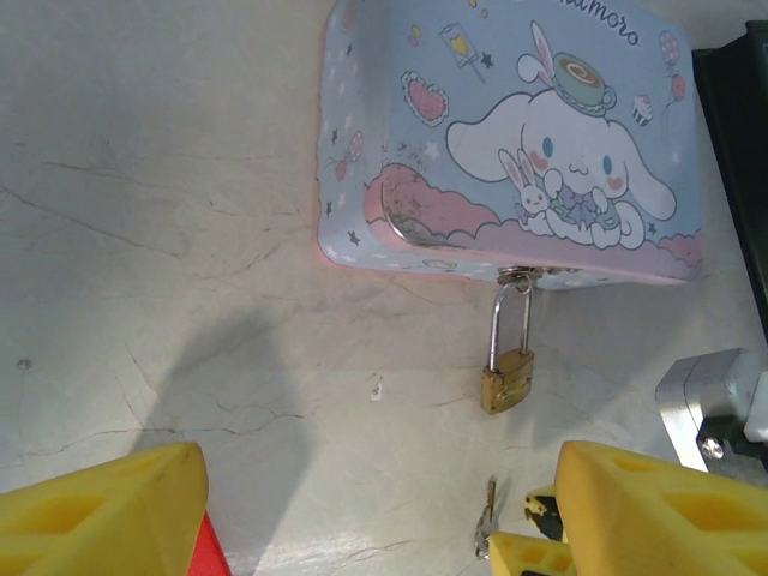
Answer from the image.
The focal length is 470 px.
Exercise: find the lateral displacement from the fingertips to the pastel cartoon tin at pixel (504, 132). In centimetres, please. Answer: Right 4.6 cm.
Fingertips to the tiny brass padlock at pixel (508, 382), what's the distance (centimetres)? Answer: 15.3 cm.
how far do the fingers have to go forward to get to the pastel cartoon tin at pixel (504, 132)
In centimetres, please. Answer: 11.3 cm.
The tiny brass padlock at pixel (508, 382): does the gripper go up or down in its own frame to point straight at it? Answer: Down.
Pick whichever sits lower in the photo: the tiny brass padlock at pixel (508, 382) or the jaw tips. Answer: The jaw tips.
